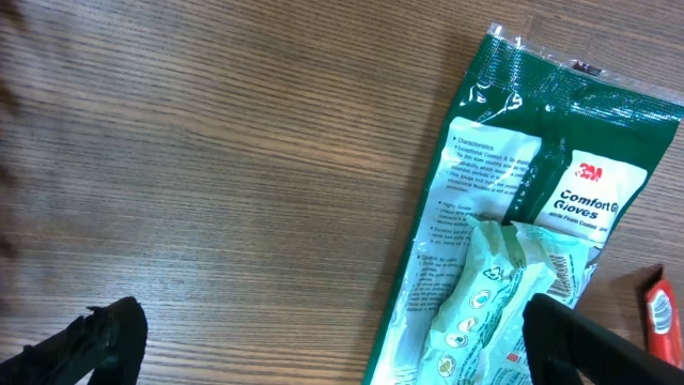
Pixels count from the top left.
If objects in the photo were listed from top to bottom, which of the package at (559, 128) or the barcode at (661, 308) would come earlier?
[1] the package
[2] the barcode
1
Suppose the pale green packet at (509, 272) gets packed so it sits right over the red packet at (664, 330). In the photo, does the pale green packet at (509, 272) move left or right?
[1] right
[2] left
1
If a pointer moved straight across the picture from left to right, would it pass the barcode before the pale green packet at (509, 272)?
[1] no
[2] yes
1
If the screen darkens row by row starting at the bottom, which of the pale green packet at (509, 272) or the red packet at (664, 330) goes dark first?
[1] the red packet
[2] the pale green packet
1
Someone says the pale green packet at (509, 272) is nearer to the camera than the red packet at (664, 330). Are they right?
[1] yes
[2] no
1
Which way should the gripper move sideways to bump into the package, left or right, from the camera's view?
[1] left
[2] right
2
